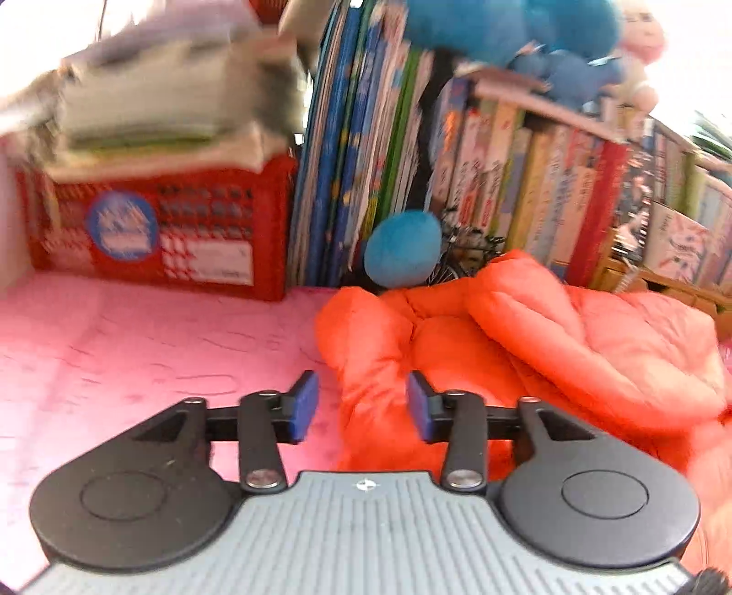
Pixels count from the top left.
Question: Next: the spot at column 475, row 412 or the spot at column 616, row 191, which is closer to the camera? Answer in a sentence.
Answer: Between the spot at column 616, row 191 and the spot at column 475, row 412, the nearer to the camera turns out to be the spot at column 475, row 412.

Question: What distance separates the spot at column 238, row 279 from the camera in metres? Roughly is fine. Answer in a sentence.
Answer: The distance between the lens and the spot at column 238, row 279 is 0.31 metres.

Question: Does the spot at column 167, row 330 lie farther from the camera than the spot at column 443, row 205?
Answer: No.

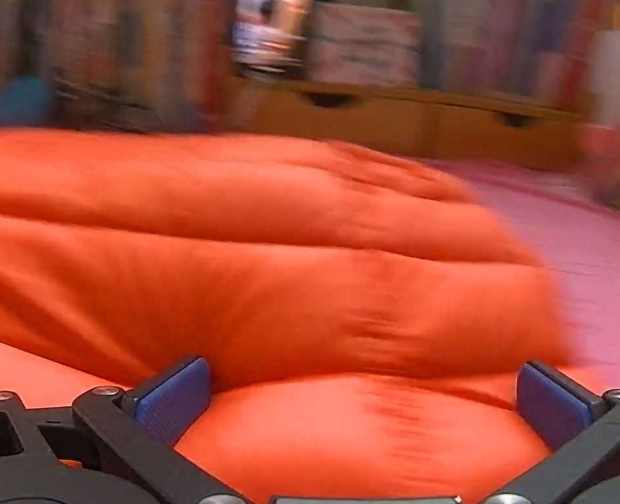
Question: What distance separates the spot at column 49, row 112 from the camera in metres? Roughly is fine. Answer in a sentence.
Answer: The distance between the lens and the spot at column 49, row 112 is 0.51 metres.

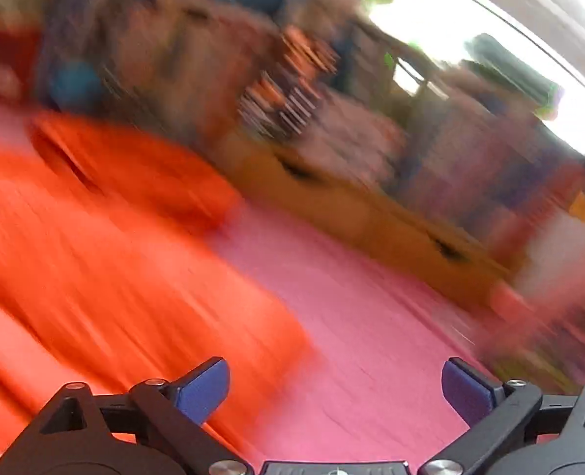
Question: What distance separates the spot at column 506, row 164 from the camera in metres? Roughly is fine. Answer in a sentence.
Answer: The distance between the lens and the spot at column 506, row 164 is 0.47 metres.

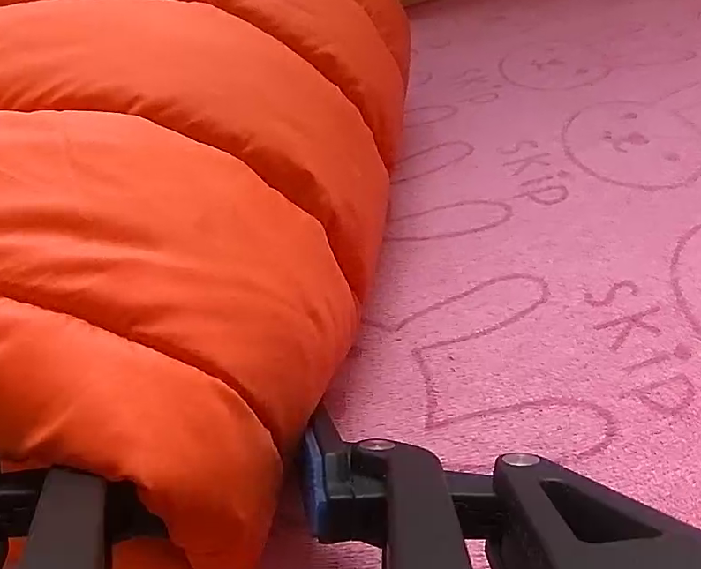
Question: What distance separates the spot at column 176, row 224 from the camera in metres? Roughly is fine. Answer in a sentence.
Answer: The distance between the lens and the spot at column 176, row 224 is 0.12 metres.

